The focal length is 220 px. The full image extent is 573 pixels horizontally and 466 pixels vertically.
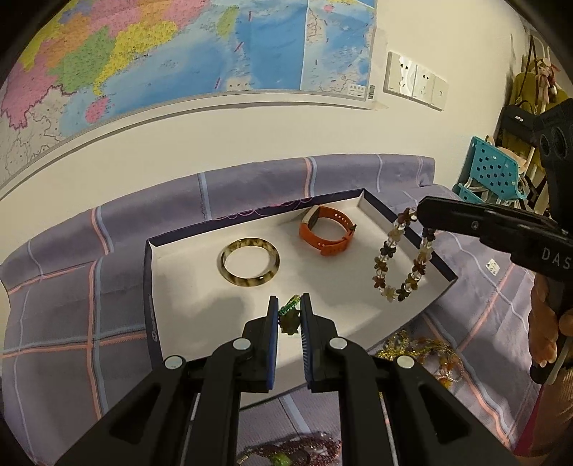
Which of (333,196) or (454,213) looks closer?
(454,213)

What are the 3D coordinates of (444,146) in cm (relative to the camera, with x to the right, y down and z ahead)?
(47.9, -30.7, 49.0)

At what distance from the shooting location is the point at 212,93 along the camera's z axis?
21.6 centimetres

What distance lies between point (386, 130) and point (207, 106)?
349 millimetres

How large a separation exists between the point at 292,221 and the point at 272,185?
83 millimetres

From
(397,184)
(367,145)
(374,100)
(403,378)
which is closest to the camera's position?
(403,378)

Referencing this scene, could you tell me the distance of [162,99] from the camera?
0.626 feet

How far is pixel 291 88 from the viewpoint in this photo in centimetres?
25.3

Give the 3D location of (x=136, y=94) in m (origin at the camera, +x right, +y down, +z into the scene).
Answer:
(-0.182, -0.184, 0.169)

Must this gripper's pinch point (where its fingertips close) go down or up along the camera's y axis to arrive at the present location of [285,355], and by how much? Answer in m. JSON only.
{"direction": "down", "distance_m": 0.055}

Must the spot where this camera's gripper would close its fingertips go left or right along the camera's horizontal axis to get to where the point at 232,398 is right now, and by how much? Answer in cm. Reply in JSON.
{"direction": "left", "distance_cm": 1.6}

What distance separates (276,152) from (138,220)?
23.0cm

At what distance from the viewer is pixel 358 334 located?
18.2 centimetres

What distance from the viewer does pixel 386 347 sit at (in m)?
0.173

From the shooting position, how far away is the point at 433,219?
114 millimetres

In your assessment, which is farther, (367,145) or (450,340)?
(367,145)

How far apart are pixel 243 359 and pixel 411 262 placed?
250mm

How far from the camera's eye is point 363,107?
31.8 cm

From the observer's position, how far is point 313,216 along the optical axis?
0.266 metres

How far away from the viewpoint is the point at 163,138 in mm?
228

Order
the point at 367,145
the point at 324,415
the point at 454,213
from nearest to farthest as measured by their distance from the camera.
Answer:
the point at 454,213 → the point at 324,415 → the point at 367,145

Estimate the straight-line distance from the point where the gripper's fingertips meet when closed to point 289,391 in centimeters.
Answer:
6.2

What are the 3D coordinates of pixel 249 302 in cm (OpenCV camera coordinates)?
(-3.5, 5.1, 19.9)

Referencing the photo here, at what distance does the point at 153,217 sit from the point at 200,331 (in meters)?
0.184

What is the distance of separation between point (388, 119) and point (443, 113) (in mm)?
243

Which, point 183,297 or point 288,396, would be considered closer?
point 288,396

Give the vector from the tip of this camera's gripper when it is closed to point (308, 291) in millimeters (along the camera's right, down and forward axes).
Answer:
(21, 8, 82)
